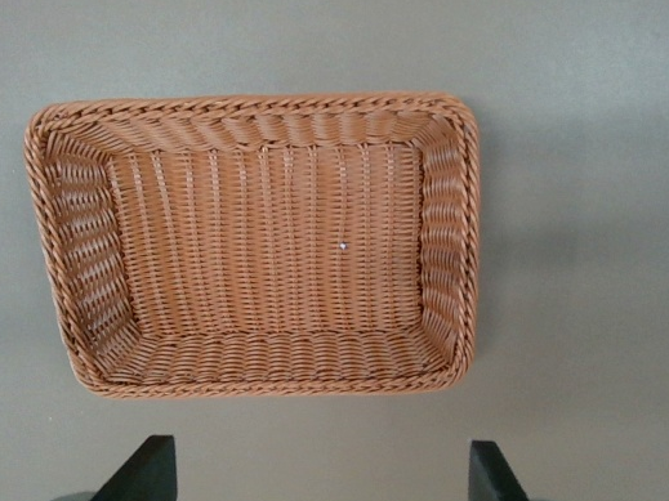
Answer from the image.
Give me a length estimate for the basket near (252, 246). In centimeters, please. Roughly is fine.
About 35 centimeters.

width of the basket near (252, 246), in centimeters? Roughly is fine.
Roughly 24 centimeters.

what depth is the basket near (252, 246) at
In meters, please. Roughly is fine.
The basket near (252, 246) sits about 0.45 meters away.

